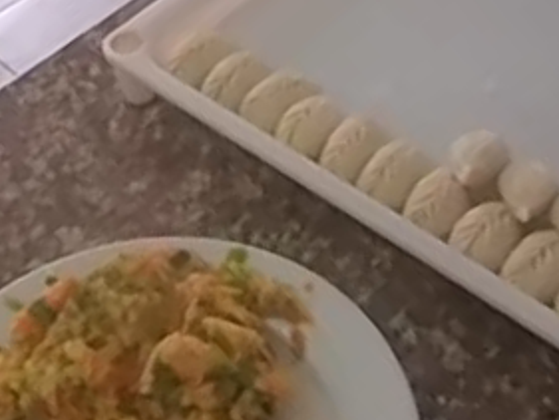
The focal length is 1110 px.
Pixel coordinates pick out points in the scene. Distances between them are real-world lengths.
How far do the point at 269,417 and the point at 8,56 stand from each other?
141.9 cm

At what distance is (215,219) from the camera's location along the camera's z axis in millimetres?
612

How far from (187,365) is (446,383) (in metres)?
0.130

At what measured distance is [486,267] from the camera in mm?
529

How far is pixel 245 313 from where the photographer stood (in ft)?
1.709

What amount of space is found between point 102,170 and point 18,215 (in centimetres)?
5.4

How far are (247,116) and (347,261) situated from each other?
0.098 metres

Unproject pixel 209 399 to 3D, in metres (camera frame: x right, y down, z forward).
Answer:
(-0.031, 0.084, 0.494)

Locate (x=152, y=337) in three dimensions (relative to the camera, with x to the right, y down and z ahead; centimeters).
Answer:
(-6.1, 6.1, 53.5)

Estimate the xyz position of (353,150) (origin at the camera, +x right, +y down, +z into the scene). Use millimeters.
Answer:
(39, -31, 584)

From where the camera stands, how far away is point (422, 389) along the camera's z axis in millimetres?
536

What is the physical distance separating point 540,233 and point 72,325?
9.09 inches

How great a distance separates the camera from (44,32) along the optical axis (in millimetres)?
1856

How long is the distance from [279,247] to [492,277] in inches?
5.03

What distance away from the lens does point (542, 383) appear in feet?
1.756

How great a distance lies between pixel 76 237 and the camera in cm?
62.1

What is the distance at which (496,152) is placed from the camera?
0.561 m

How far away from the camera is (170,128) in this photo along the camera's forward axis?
66.3 centimetres
